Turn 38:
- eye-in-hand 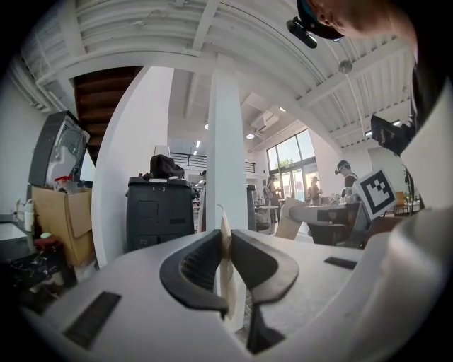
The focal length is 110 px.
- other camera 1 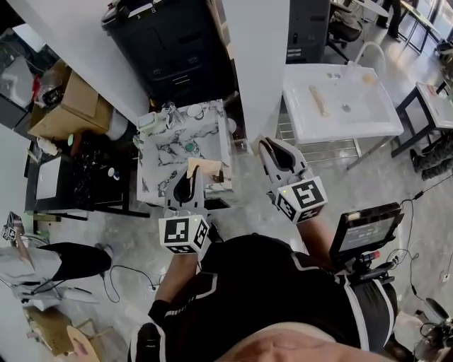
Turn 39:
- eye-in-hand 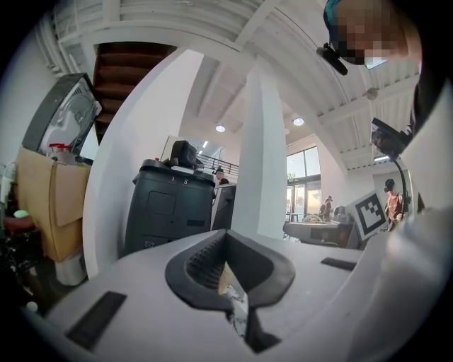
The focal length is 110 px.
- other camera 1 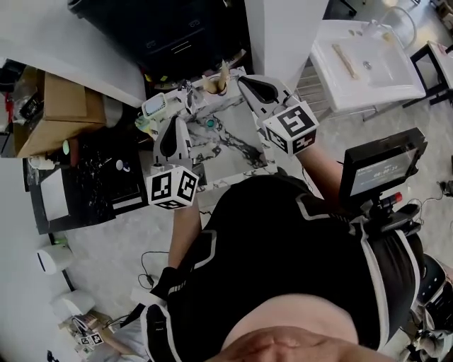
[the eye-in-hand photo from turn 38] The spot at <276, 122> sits 5.44 meters from the camera.
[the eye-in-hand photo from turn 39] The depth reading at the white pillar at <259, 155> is 0.54 meters.
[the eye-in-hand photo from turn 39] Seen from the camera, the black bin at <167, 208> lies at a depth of 0.55 meters.
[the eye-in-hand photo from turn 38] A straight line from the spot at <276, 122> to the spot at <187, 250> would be 6.98 meters long.
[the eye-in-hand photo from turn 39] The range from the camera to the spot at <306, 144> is 4.79 meters.
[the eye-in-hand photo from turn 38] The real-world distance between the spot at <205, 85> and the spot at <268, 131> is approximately 4.38 meters.
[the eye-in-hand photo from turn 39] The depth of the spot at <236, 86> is 3.95 meters.
